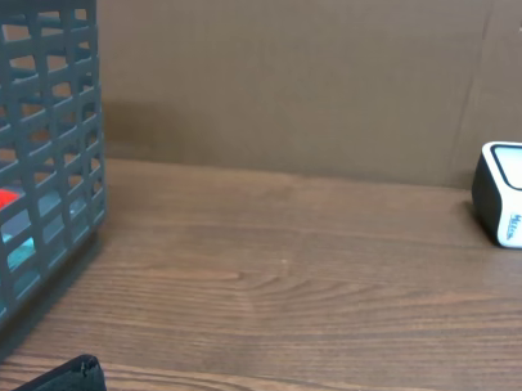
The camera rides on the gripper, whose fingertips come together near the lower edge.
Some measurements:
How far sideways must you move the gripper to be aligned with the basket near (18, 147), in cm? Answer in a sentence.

To line the gripper up with the basket, it needs to move 19.4 cm to the left.

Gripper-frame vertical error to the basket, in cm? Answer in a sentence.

On the wrist cam picture, the basket is away from where the fingers aim, vertically, by 0.4 cm up.

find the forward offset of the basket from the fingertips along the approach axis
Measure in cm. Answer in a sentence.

The forward offset of the basket from the gripper's fingertips along the approach axis is 19.2 cm.

